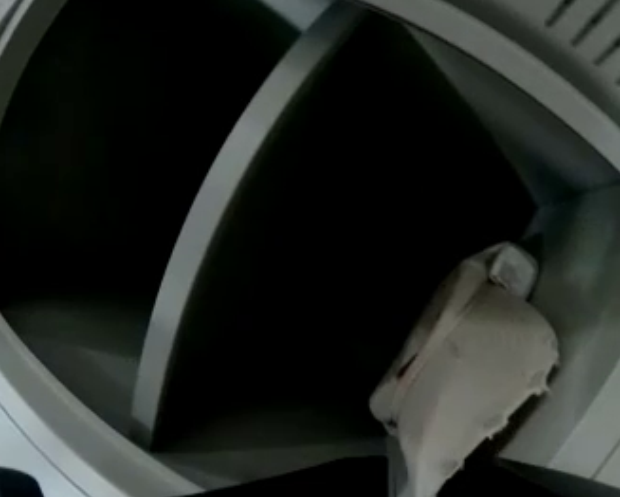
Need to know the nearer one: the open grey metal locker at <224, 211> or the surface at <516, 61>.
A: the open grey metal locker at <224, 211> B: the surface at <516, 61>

B

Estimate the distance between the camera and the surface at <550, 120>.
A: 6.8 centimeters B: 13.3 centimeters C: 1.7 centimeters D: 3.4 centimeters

B

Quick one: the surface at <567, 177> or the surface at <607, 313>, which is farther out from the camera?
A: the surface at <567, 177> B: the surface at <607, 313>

A

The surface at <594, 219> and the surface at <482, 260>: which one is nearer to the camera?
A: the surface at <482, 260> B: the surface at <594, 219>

B

